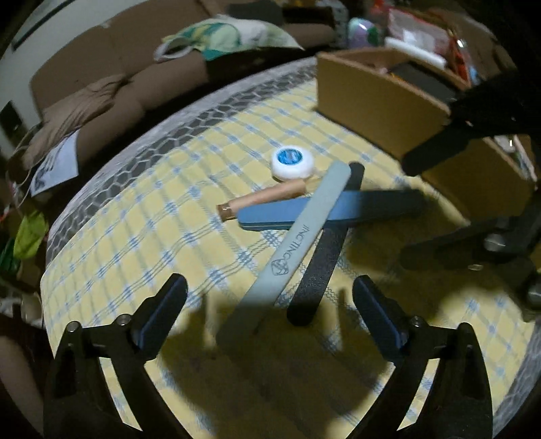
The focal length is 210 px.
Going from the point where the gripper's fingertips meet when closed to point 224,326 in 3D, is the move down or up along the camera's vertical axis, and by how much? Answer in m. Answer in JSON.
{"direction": "down", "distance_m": 0.038}

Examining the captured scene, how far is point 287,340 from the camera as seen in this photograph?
0.13 m

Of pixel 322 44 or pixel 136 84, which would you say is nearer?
pixel 136 84

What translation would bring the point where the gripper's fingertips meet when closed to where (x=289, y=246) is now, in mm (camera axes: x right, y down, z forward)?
(15, -16, 12)

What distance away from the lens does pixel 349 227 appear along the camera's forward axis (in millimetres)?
167

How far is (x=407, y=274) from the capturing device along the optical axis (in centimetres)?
13.8

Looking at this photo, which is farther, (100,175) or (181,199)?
(100,175)

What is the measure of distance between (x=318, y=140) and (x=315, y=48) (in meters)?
1.11

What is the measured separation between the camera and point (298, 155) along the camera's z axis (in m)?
0.20

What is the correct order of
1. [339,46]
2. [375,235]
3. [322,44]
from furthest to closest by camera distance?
[322,44] > [339,46] > [375,235]

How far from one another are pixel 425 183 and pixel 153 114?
84.9 centimetres

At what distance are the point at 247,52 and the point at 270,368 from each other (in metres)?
0.98

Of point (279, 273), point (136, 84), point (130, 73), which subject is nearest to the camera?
point (279, 273)

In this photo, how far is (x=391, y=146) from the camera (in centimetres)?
19.8

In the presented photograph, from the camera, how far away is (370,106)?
0.19m

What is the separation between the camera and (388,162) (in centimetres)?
20.4

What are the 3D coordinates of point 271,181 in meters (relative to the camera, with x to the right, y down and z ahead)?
(0.003, -0.037, 0.206)

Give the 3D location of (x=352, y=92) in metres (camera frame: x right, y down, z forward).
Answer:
(0.094, -0.143, 0.192)

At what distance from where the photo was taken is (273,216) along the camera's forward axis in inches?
6.55

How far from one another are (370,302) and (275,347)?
0.08 m

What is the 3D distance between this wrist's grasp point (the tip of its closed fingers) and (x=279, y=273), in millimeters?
10

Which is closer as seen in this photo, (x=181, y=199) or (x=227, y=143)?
(x=181, y=199)

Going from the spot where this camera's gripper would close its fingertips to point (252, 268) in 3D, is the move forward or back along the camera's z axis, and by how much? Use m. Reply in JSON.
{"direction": "forward", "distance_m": 0.027}

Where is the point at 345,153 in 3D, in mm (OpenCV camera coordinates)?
(86, -73, 217)

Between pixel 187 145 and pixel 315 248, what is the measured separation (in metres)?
0.22

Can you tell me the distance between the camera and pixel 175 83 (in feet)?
2.01

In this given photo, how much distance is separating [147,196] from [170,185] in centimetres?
3.3
